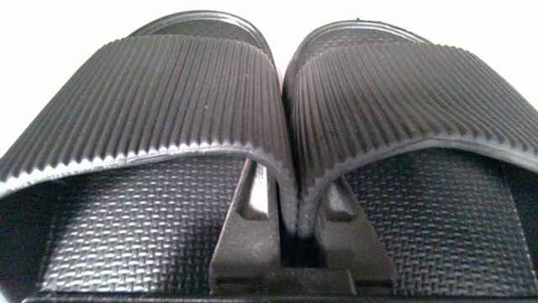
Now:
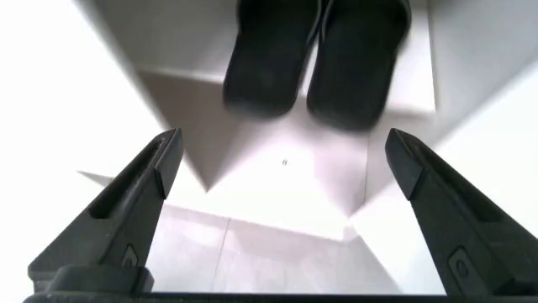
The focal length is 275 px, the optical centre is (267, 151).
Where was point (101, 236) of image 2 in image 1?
on the gripper
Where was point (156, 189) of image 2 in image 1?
on the gripper
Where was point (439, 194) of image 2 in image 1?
on the gripper
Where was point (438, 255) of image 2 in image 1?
on the gripper
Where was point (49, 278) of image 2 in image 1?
on the gripper
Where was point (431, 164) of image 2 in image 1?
on the gripper
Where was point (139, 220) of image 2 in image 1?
on the gripper
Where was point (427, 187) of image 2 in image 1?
on the gripper
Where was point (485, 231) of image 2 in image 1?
on the gripper
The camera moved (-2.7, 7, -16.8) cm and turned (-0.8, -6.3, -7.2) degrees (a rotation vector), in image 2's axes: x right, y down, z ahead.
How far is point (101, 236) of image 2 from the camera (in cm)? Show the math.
In image 1: it moves with the camera, so can't triangulate
Depth by eye ≈ 6.8 cm
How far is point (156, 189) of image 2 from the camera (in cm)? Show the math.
In image 1: it moves with the camera, so can't triangulate
Depth by eye ≈ 9.9 cm
